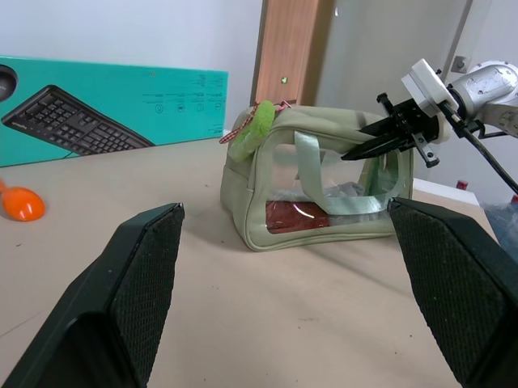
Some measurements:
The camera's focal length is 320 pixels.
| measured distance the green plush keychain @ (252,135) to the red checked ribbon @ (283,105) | 6 centimeters |
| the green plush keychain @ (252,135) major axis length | 7 centimeters |
